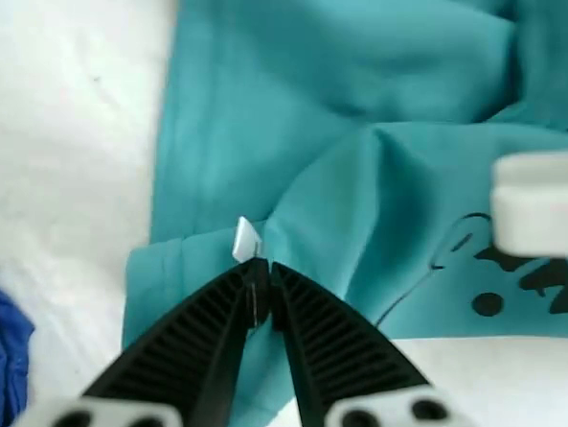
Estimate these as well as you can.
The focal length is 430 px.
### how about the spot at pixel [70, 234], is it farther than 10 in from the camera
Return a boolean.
false

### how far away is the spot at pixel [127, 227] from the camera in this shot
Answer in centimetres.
Close to 17.9 cm.

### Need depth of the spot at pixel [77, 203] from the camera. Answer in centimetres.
It's 17.6 cm away.

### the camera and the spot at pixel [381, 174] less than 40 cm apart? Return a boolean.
true

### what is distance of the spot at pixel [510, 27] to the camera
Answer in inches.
About 5.5 in from the camera.

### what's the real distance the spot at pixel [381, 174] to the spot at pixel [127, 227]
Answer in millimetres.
104 mm

